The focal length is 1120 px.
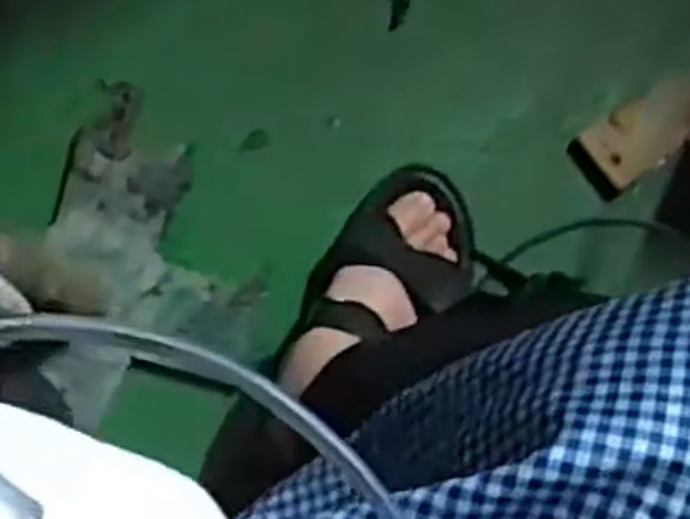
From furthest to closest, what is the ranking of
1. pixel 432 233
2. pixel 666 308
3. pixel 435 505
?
pixel 432 233, pixel 666 308, pixel 435 505

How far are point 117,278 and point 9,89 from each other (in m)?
0.177

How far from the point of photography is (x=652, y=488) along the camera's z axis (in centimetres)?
39.5

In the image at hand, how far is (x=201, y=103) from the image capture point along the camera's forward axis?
2.996 feet

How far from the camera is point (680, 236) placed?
0.896m

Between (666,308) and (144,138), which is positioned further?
(144,138)

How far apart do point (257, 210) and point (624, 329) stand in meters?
0.490

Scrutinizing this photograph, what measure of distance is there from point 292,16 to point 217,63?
0.073 meters

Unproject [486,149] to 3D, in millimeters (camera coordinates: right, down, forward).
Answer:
(117, -91, 926)

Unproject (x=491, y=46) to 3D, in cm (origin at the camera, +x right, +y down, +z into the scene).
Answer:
(12.2, -17.7, 92.9)

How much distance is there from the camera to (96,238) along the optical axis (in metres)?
0.883

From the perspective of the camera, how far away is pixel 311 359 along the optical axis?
29.49 inches

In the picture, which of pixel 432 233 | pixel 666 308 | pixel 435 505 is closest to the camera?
pixel 435 505

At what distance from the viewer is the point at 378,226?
0.875 m

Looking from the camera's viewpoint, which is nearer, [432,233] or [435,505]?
[435,505]

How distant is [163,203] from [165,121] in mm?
70

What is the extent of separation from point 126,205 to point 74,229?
1.77 inches

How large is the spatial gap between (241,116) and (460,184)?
18.8cm

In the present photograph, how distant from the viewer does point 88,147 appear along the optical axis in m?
0.884

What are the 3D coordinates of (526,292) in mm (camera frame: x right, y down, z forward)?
(101, 19, 619)

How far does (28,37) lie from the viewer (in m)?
0.926

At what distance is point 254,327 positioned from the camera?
0.881 m
